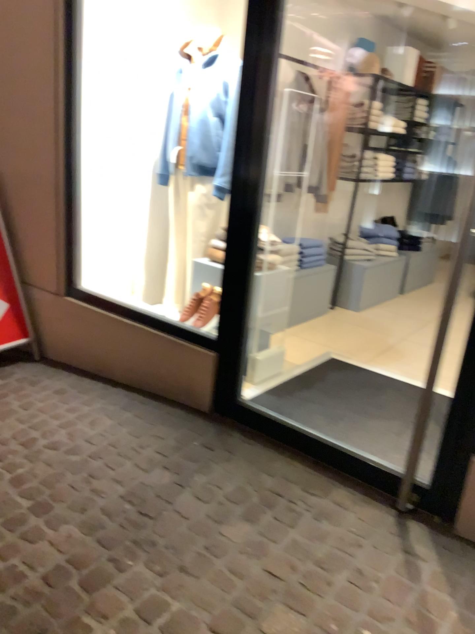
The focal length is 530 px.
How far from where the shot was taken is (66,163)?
2936 mm

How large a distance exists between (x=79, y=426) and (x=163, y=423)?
40 cm

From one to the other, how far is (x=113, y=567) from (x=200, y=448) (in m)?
0.70

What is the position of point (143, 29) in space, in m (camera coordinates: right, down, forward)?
(-0.52, -1.57, 2.97)

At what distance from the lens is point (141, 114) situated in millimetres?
3113

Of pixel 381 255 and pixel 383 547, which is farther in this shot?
pixel 381 255

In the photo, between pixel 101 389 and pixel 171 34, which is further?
pixel 171 34

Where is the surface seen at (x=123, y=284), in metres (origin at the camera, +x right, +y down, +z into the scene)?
(-0.72, -0.16, 3.37)

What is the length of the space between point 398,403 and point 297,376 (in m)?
0.62

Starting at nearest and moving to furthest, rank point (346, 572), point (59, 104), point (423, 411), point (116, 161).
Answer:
1. point (346, 572)
2. point (423, 411)
3. point (59, 104)
4. point (116, 161)

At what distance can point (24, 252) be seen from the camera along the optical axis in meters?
3.30

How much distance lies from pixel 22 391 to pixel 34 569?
1.37 m

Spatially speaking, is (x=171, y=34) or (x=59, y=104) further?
(x=171, y=34)

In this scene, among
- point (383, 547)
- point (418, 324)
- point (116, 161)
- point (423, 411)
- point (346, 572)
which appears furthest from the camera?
point (418, 324)

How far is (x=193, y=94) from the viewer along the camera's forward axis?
2.83 m

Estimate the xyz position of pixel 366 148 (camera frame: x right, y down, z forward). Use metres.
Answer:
(1.00, -1.25, 4.10)

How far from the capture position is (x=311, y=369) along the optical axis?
3.44 m

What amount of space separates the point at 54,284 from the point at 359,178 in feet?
7.85

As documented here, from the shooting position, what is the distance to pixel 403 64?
4125 mm

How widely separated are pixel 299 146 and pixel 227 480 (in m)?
2.29

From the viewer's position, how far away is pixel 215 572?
1696 mm

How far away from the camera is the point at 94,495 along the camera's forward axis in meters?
2.02

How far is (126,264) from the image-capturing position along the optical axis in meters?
3.34
